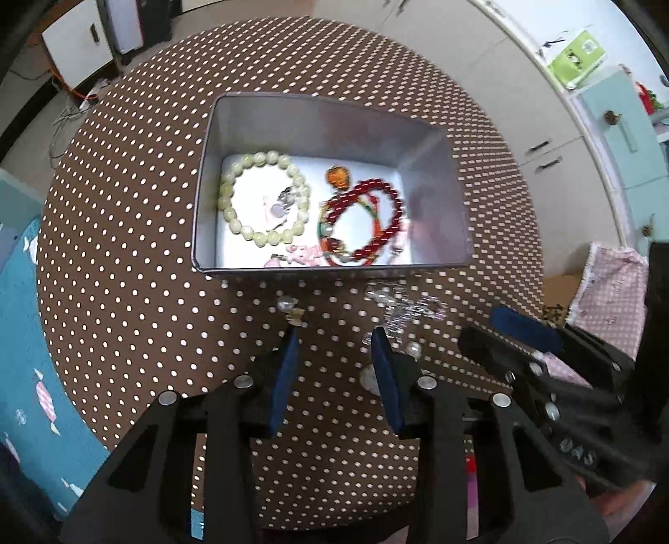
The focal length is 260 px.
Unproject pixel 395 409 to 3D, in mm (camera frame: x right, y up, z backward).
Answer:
(18, -42, -68)

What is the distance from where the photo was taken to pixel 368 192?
18.9 centimetres

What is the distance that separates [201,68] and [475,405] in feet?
0.979

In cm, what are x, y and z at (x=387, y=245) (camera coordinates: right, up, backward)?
(3.9, 1.9, -18.9)

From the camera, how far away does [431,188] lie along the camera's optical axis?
165mm

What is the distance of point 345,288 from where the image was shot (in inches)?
6.95

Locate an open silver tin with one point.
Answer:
(330,268)

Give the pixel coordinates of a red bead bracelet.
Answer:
[368,222]

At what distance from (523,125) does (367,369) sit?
89.5cm

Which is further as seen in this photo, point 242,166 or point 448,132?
point 448,132

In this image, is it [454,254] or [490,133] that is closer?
[454,254]

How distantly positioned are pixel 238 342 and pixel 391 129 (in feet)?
0.561

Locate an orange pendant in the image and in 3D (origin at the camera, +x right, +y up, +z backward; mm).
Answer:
[338,177], at (2, 69, -180)

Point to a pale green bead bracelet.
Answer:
(264,197)

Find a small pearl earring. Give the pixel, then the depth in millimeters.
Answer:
(289,308), 163 millimeters

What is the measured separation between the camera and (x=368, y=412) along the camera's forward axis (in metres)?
0.172

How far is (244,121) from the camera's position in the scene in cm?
13.1

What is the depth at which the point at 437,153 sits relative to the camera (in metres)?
0.154

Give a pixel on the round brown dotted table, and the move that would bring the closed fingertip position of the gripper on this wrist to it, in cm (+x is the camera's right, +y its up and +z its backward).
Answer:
[126,251], offset (-14.1, 4.8, 0.0)

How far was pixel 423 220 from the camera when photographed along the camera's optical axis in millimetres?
178

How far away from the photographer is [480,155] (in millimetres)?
249

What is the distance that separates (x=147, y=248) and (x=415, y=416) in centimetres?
17.4

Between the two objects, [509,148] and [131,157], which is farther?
[509,148]
